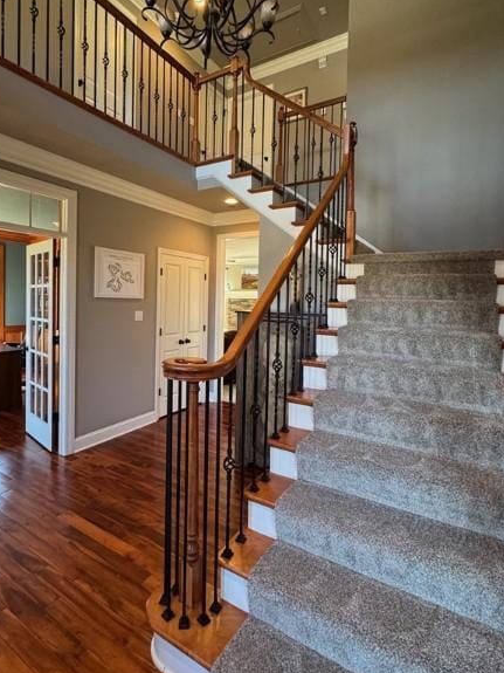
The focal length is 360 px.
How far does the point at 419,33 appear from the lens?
373 centimetres

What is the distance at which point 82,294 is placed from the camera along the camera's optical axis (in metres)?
3.51

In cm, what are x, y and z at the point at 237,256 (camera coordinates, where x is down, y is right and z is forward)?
(-222, -43, 976)

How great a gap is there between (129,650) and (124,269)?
10.6 ft

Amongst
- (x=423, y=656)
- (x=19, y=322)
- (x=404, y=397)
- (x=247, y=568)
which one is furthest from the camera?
(x=19, y=322)

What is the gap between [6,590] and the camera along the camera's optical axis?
1.88 m

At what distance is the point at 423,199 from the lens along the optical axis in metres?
3.81

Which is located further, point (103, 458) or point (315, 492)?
point (103, 458)

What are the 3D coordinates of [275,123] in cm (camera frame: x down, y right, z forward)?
(-277, 28, 454)

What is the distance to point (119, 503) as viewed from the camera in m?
2.72

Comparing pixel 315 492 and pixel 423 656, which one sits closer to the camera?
pixel 423 656

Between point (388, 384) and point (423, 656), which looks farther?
point (388, 384)

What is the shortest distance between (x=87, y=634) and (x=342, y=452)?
4.66 feet

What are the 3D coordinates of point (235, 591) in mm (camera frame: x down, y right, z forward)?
(1018, -76, 1546)

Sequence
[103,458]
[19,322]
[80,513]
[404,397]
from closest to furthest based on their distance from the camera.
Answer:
1. [404,397]
2. [80,513]
3. [103,458]
4. [19,322]

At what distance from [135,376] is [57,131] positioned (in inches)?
104

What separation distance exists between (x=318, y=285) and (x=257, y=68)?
193 inches

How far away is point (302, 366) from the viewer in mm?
2327

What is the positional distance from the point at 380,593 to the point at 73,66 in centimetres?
398

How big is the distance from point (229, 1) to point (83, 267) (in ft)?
8.21

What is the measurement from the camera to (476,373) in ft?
6.62

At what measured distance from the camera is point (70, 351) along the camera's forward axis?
340cm

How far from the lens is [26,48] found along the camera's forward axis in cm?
315
